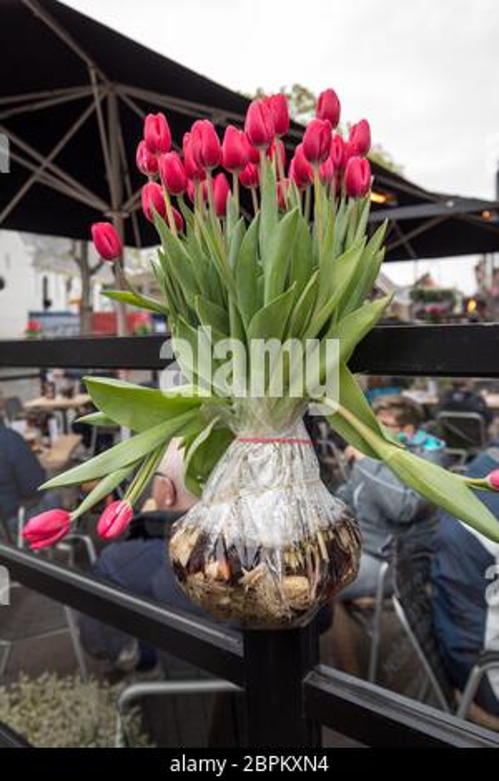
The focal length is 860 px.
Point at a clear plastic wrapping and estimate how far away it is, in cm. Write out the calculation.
Pixel: (266, 535)
Endpoints: (240, 625), (300, 424)
Apparent size = √((300 - 240)² + (625 - 424)²) = 210 px
Real size ≈ 28.6 cm
Distance = focal length · real size / apparent size = 860 · 28.6 / 210 = 117.1 cm
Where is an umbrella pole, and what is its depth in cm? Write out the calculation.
Pixel: (117, 198)
Endpoints: (112, 92), (122, 334)
Apparent size = √((122 - 112)² + (334 - 92)²) = 242 px
Real size ≈ 119.0 cm
Distance = focal length · real size / apparent size = 860 · 119.0 / 242 = 422.9 cm
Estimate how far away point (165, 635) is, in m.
1.510
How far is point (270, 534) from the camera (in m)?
1.155
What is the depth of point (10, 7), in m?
3.157
